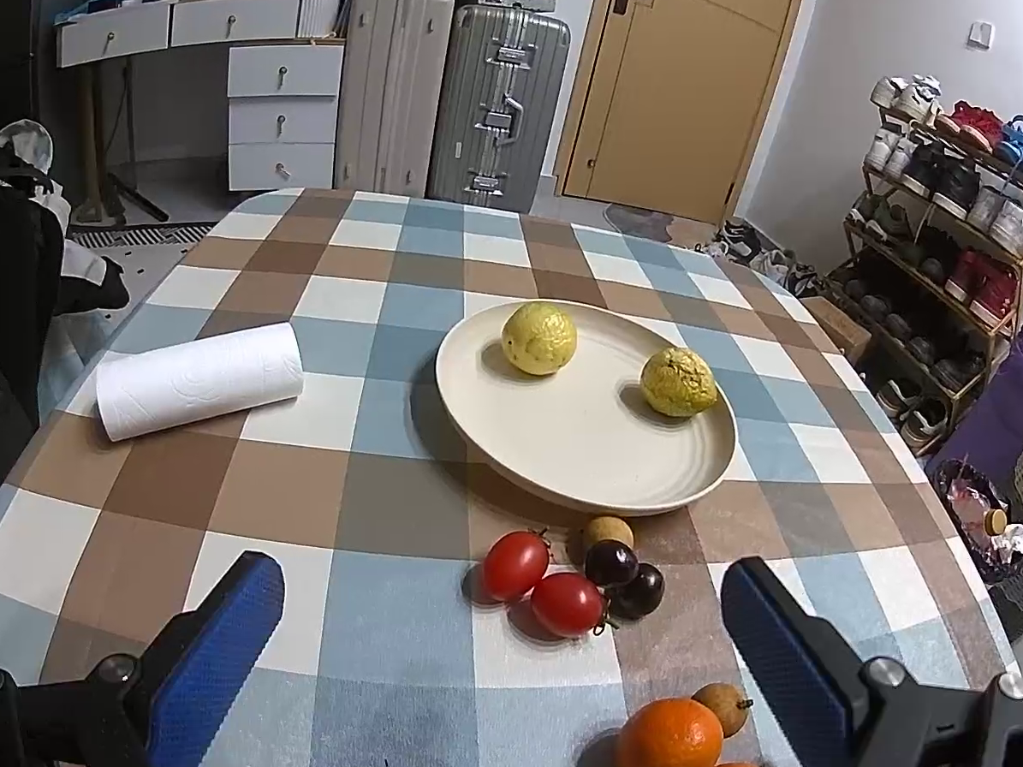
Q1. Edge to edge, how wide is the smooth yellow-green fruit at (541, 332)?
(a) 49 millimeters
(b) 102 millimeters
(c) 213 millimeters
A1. (a)

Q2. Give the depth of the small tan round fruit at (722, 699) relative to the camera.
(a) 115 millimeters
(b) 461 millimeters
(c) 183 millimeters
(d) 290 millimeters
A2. (c)

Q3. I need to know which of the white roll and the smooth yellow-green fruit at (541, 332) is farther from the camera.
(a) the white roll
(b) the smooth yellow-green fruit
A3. (b)

